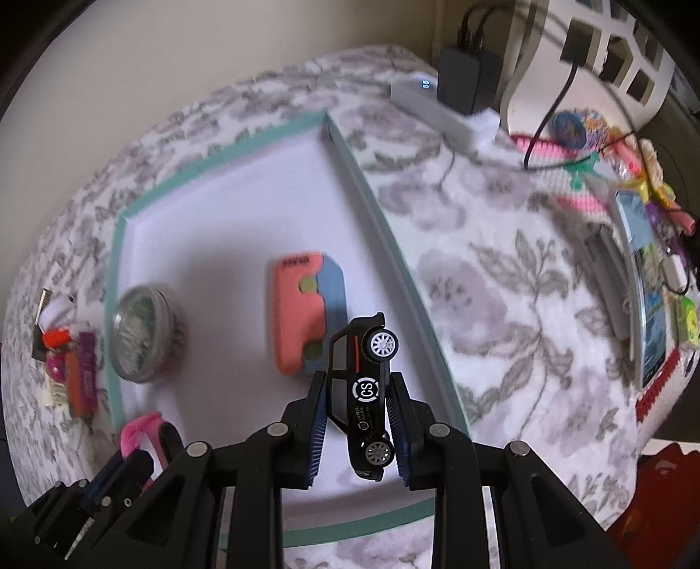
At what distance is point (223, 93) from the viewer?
279mm

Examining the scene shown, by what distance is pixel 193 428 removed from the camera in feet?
0.50

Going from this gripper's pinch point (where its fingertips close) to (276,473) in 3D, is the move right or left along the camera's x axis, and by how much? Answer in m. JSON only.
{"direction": "left", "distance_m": 0.023}

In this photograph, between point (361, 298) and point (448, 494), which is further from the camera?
point (361, 298)

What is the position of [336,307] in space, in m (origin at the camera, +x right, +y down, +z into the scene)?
(-0.010, -0.001, 0.150)

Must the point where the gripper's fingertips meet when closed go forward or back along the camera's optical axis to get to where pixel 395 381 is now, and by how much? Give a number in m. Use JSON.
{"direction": "back", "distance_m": 0.023}

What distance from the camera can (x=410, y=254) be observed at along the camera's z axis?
0.18 meters

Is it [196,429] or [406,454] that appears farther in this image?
[196,429]

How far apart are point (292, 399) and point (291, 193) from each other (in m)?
0.15

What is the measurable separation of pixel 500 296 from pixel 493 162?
0.443 ft

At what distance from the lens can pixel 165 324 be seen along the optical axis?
0.14 m

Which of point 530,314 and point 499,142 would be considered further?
point 499,142

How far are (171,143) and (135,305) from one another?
26.2 centimetres

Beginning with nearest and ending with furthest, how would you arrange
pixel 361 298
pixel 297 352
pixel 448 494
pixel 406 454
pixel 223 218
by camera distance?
pixel 448 494, pixel 406 454, pixel 297 352, pixel 361 298, pixel 223 218

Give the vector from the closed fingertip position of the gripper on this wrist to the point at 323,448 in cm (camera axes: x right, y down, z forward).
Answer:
(-1.9, 4.7, 1.5)

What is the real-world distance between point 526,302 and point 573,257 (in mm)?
74

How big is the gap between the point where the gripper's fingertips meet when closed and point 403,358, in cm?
3.9

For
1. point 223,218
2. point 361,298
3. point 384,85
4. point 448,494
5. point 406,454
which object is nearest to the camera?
point 448,494

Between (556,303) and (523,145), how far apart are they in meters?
0.19

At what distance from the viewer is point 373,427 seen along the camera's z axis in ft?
0.33

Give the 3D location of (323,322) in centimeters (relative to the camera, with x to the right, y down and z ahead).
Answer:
(-1.7, 0.8, 14.5)

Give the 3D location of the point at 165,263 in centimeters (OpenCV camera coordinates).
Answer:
(-16.6, -3.9, 19.2)

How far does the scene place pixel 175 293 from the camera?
0.18 m

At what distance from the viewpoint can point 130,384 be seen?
0.518ft

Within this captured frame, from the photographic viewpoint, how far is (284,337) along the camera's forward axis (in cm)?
14.3

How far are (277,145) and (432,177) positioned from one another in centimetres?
14.0

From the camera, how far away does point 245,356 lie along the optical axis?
0.537 feet
